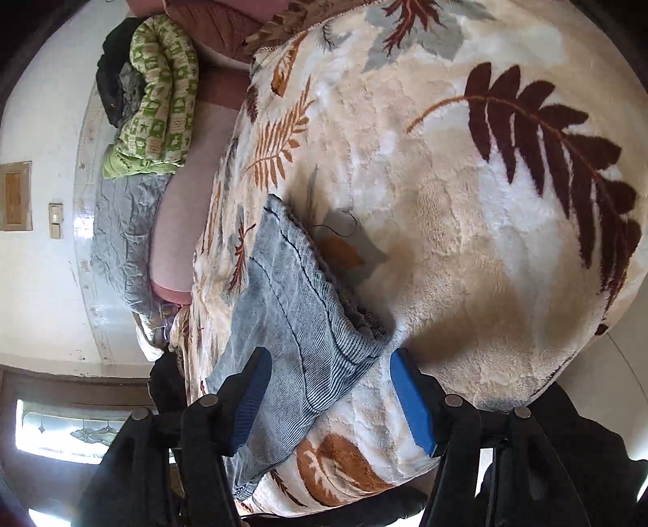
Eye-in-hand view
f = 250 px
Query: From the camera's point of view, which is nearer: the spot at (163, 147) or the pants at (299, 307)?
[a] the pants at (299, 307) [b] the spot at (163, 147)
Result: a
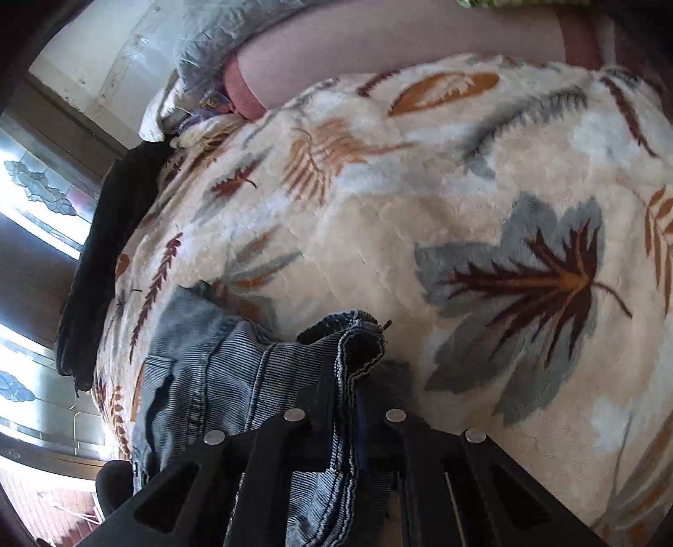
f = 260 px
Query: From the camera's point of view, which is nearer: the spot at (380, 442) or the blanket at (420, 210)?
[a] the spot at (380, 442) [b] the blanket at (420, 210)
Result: a
